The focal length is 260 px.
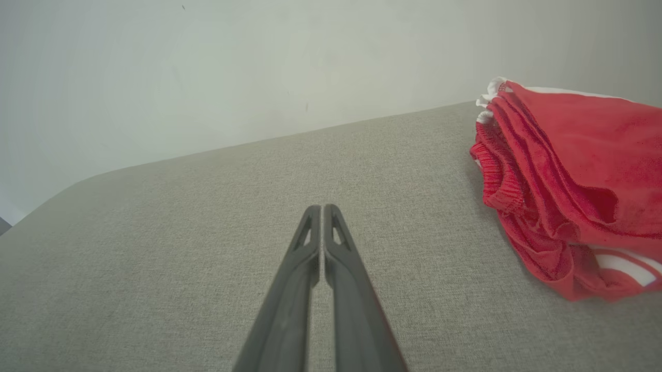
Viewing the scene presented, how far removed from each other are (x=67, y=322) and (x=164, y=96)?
1.800 feet

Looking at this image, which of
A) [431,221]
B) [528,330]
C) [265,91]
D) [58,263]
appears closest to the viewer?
[528,330]

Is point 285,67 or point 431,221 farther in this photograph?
point 285,67

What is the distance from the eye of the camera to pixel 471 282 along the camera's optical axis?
17.3 centimetres

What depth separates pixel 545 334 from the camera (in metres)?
0.143

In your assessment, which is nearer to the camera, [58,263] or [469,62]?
[58,263]

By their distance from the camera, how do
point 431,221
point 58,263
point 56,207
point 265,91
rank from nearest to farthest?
point 431,221
point 58,263
point 56,207
point 265,91

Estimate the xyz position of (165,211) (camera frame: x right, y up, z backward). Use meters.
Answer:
(-0.208, -0.007, -0.319)

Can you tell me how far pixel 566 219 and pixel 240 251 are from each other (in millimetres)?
245

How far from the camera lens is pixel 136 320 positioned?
208 millimetres

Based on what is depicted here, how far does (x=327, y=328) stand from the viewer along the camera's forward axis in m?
0.172

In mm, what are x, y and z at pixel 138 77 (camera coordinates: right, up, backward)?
(-444, 299, -575)

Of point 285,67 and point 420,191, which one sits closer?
point 420,191

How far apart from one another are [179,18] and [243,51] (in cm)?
13.7

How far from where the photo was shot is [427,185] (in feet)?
0.825

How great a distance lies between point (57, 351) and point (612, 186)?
43.0cm

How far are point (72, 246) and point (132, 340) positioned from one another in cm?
20.6

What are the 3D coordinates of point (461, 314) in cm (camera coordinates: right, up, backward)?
(8.4, -7.0, -16.0)

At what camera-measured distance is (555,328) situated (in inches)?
5.65

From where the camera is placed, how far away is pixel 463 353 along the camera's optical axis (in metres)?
0.146

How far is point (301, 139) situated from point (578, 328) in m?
0.386

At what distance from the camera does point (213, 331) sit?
186 mm

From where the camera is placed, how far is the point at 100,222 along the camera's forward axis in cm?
33.3
